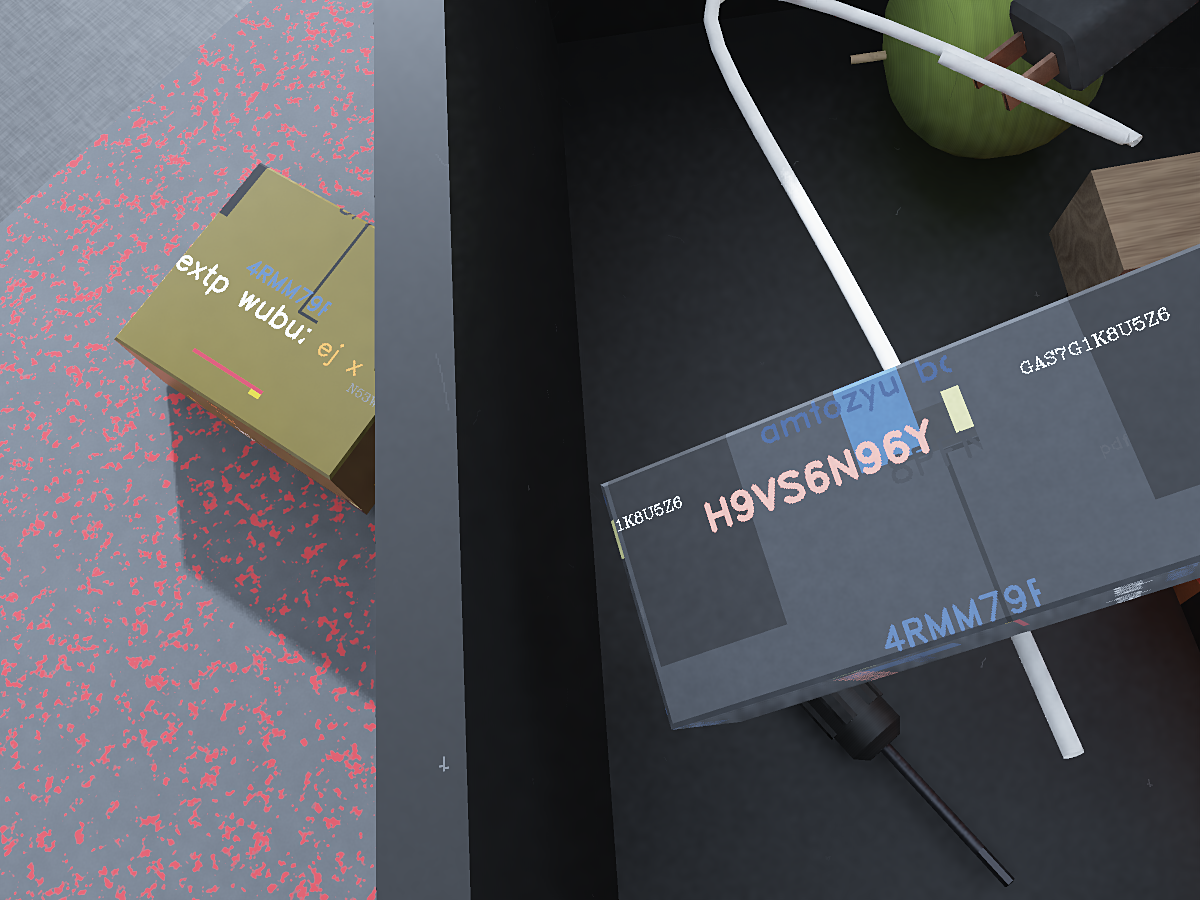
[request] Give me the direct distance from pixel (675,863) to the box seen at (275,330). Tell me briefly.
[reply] It's about 18.6 centimeters.
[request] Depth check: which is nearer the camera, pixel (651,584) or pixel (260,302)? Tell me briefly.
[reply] Pixel (651,584) sits closer.
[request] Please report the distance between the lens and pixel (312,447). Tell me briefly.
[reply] Close to 32.8 centimeters.
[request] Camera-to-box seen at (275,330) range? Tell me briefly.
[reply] Approximately 34.3 centimeters.
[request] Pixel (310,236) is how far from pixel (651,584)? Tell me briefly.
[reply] Somewhere around 20.6 centimeters.
